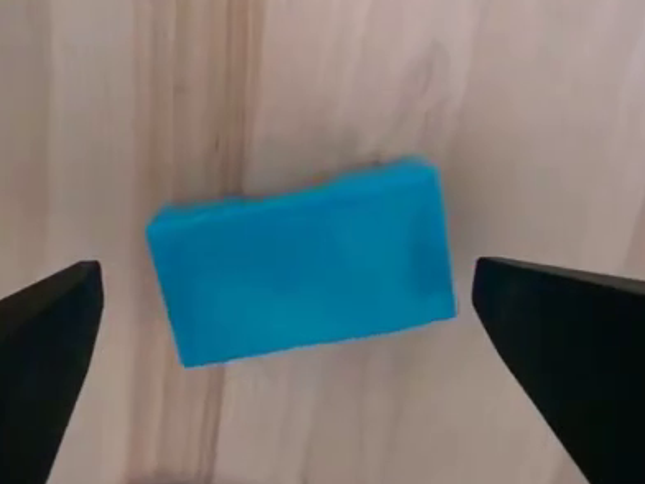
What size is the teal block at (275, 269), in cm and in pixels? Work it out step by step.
True size: about 6.1 cm
Opposite edges: (161, 293), (446, 235)
Size in pixels = sqrt((446 - 161)^2 + (293 - 235)^2) = 291 px
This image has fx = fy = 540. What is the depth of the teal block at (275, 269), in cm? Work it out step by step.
Distance = focal length * true size / size in pixels = 540 * 6.1 / 291 = 11.3 cm
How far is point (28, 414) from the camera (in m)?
0.079
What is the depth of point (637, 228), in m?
0.127
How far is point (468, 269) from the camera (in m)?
0.130
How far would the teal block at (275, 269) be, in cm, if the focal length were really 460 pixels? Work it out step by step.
Distance = focal length * true size / size in pixels = 460 * 6.1 / 291 = 9.6 cm
